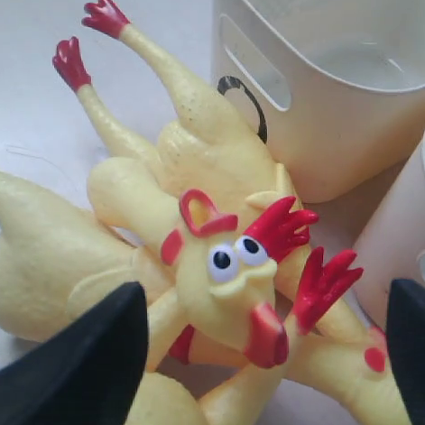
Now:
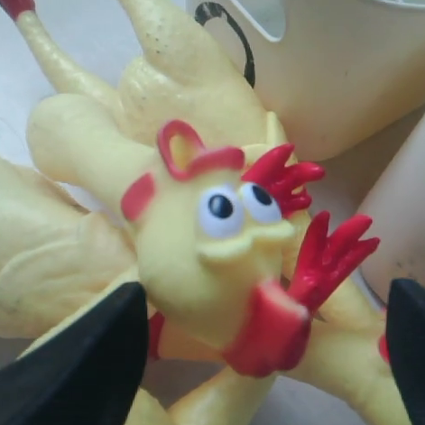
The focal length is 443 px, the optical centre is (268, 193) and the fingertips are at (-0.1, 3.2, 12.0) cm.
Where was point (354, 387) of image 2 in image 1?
[344, 388]
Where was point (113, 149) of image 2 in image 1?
[153, 203]
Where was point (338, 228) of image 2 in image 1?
[331, 260]
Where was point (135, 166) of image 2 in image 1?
[170, 217]
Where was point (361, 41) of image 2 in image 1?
[349, 114]
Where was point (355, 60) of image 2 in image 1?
[345, 127]
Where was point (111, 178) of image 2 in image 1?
[153, 226]
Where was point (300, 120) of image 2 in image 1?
[304, 169]
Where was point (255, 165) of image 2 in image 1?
[265, 213]
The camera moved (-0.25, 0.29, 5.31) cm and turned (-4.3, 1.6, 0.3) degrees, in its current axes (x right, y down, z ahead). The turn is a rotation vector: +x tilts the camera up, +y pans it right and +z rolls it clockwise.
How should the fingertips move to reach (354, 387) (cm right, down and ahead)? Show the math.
Same point in image 1: (344, 388)
Lens distortion: small
With the camera's turn undone = (344, 388) rotated by (4.3, -1.6, -0.3) degrees = (330, 348)
Parallax in y = 348 - 387 = -39 px
Pixels from centre = 348 - 193 = 155 px
Depth = (focal length × move down - pixels from centre × move ahead) / parallax = (443 × 0.29 - 155 × 5.31) / (-39) = (128.47 - 823.05) / (-39) = -694.58 / (-39) = 17.8 cm
Right of the camera = (x - centre x) × depth / focal length = (354 - 268) × 17.8 / 443 = 3.5 cm
Down from the camera = (y - centre y) × depth / focal length = (387 - 193) × 17.8 / 443 = 7.8 cm
Offset = (right, down, depth) - fingertips = (3.5, 7.8, 17.8) - (-0.1, 3.2, 12.0) = (3.6, 4.6, 5.8) cm
Would closing now pinch that exact spot? no
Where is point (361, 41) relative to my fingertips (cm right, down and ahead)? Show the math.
Same point in image 1: (349, 114)
Lens distortion: small
With the camera's turn undone = (349, 114) rotated by (4.3, -1.6, -0.3) degrees = (337, 79)
Parallax in y = 79 - 41 = 38 px
Pixels from centre = 79 - 193 = -114 px
Depth = (focal length × move down - pixels from centre × move ahead) / parallax = (443 × 0.29 - (-114) × 5.31) / 38 = (128.47 - (-605.34)) / 38 = 733.81 / 38 = 19.3 cm
Right of the camera = (x - centre x) × depth / focal length = (361 - 268) × 19.3 / 443 = 4.1 cm
Down from the camera = (y - centre y) × depth / focal length = (41 - 193) × 19.3 / 443 = -6.6 cm
Offset = (right, down, depth) - fingertips = (4.1, -6.6, 19.3) - (-0.1, 3.2, 12.0) = (4.2, -9.8, 7.3) cm
Would closing now pinch that exact spot? no
